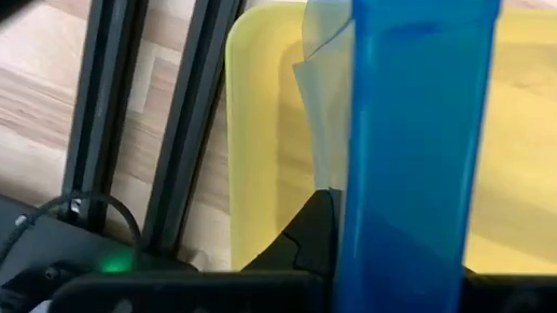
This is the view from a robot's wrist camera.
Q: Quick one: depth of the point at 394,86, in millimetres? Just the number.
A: 46
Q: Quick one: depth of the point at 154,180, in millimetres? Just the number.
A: 222
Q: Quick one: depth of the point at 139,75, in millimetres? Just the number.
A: 217
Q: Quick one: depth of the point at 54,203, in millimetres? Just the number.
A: 233
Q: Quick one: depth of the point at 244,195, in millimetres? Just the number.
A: 223
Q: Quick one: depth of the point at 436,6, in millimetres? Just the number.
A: 44
